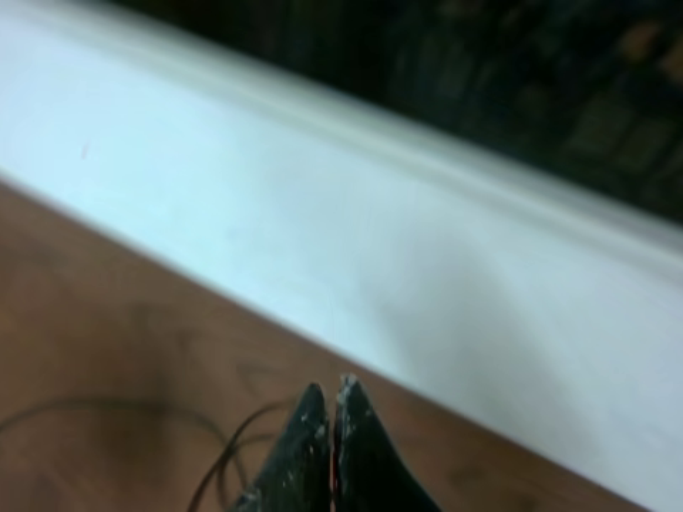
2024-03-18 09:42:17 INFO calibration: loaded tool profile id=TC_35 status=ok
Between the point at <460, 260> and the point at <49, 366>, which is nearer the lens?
The point at <460, 260> is closer to the camera.
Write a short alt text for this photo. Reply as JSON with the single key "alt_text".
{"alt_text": "Blurry, tilted view of a brown surface with a thin dark cable, a broad white band, and dark gripper tips at the bottom edge."}
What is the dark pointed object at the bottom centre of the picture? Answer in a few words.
The gripper's jaws
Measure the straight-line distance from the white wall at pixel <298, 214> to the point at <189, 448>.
roughly 13.2 inches
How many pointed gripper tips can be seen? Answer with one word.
Two
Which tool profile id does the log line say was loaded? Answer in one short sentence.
The loaded tool profile id was TC_35.
